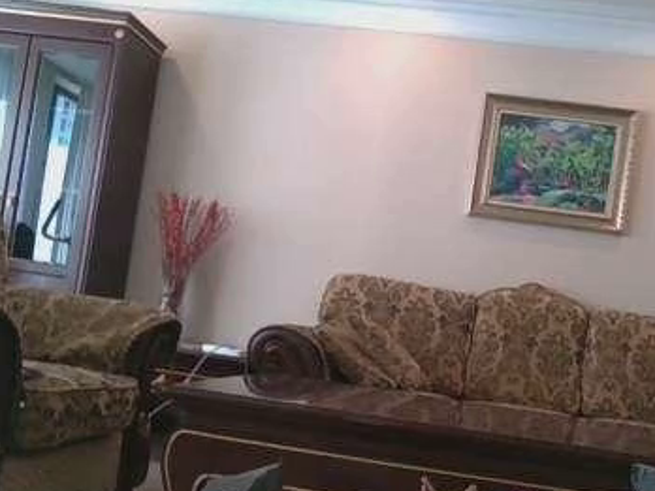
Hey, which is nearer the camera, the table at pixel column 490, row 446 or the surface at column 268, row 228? the table at pixel column 490, row 446
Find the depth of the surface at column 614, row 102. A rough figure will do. 370 centimeters
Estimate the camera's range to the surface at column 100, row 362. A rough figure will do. 241 centimeters
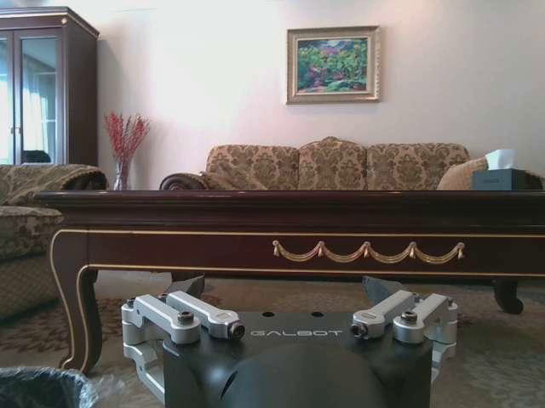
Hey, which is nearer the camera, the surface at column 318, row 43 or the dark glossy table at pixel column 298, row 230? the dark glossy table at pixel column 298, row 230
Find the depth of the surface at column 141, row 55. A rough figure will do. 308 centimeters
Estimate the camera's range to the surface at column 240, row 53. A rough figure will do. 298 centimeters
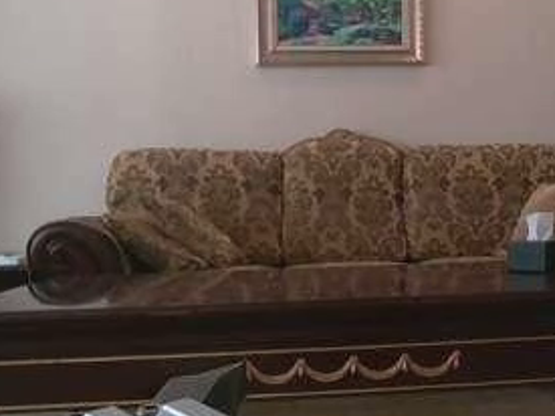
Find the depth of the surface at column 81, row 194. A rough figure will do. 382 centimeters
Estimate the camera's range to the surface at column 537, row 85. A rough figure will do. 371 centimeters
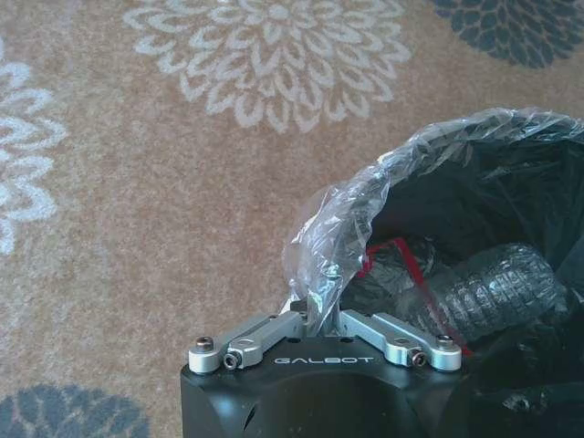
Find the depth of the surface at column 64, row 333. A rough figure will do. 38 centimeters
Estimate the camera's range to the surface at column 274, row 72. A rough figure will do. 54 centimeters
